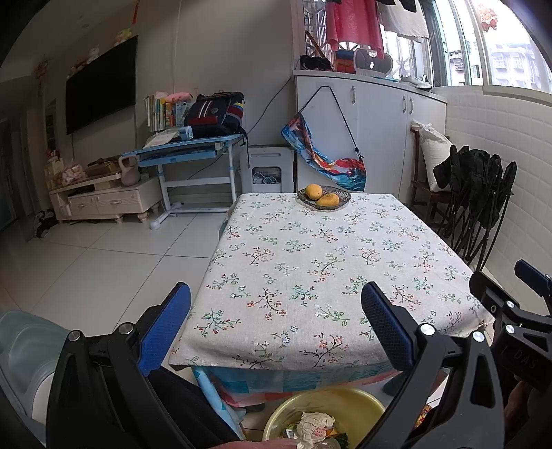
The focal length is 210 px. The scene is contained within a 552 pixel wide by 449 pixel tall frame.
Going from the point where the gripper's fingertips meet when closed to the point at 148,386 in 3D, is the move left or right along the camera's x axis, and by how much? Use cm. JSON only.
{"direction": "left", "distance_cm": 3.7}

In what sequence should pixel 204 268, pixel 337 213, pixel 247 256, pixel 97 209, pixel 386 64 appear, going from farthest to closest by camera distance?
pixel 97 209 → pixel 386 64 → pixel 204 268 → pixel 337 213 → pixel 247 256

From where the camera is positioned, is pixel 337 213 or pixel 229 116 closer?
pixel 337 213

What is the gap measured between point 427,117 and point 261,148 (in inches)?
50.18

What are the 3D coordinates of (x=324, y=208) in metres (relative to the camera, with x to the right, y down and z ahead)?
(0.129, -0.041, 0.543)

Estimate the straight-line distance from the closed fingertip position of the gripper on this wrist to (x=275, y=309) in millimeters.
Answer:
155

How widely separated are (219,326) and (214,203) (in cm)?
157.6

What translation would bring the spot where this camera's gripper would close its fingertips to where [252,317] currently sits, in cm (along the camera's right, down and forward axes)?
(-2.8, 8.3, 12.2)

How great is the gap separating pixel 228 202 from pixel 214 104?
2.699ft

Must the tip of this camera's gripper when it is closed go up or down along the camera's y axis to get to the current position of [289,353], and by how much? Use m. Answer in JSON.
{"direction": "down", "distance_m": 0.114}

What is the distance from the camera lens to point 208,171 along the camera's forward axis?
1599mm

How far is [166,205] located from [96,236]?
2.337ft

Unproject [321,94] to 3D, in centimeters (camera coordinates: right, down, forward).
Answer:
(29.5, -82.4, 114.7)

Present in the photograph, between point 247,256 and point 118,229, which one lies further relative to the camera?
point 118,229

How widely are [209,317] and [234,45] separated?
1768 mm

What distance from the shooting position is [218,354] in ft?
0.715

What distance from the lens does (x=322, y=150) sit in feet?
4.313

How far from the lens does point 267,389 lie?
0.265 m

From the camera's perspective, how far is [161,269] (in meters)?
1.003

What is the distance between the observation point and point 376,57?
1123 mm

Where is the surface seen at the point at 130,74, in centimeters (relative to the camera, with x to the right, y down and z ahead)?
(-127.0, -132.0, 117.8)

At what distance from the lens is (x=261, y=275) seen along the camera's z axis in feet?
1.079

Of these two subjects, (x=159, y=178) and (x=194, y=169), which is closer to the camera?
(x=159, y=178)

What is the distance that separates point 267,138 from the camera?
1515mm

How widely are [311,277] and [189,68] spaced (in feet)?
5.824

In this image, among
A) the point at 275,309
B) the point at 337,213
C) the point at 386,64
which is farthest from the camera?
the point at 386,64

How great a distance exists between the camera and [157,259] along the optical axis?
1081mm
